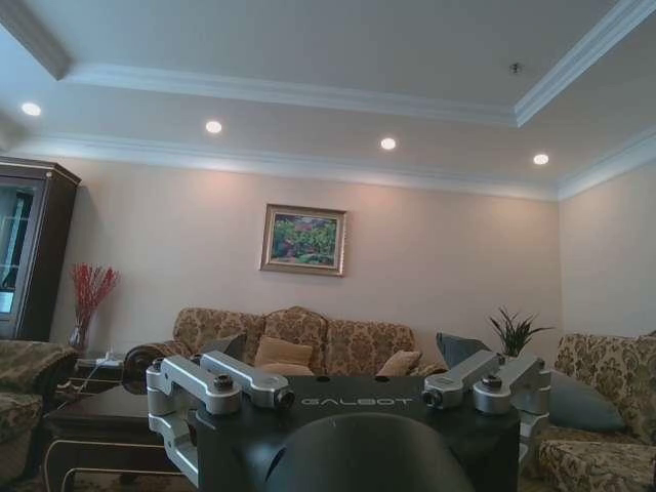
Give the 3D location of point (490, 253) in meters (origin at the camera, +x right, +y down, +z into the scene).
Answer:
(1.646, 0.043, 3.940)

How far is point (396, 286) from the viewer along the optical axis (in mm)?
3803

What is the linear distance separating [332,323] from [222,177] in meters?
1.749

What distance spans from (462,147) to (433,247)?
0.980 m

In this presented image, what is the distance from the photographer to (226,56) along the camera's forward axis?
106.21 inches

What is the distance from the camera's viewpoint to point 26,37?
2.506 metres

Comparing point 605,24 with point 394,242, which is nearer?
point 605,24

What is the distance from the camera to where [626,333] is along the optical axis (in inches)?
119.55

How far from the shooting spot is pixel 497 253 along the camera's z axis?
3.945 metres

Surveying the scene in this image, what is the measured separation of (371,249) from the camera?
3856 mm

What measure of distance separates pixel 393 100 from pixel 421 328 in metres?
2.036

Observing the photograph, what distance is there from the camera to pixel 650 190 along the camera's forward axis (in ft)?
9.941

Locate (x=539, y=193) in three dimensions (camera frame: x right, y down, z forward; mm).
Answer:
(2224, -578, 4098)

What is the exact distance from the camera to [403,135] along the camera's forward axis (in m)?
3.391

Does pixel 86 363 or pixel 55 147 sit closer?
pixel 86 363

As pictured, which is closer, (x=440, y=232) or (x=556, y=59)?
(x=556, y=59)

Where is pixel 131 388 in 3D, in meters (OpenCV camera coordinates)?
(-0.954, 0.696, 1.981)

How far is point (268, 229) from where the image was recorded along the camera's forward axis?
3799 millimetres

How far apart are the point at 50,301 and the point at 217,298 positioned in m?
1.426

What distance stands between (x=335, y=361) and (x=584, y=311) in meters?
2.306

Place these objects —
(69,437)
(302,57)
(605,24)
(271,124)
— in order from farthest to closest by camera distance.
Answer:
(271,124), (302,57), (605,24), (69,437)

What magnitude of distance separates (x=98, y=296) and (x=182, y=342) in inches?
36.36

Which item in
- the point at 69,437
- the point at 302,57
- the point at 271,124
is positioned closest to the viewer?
the point at 69,437
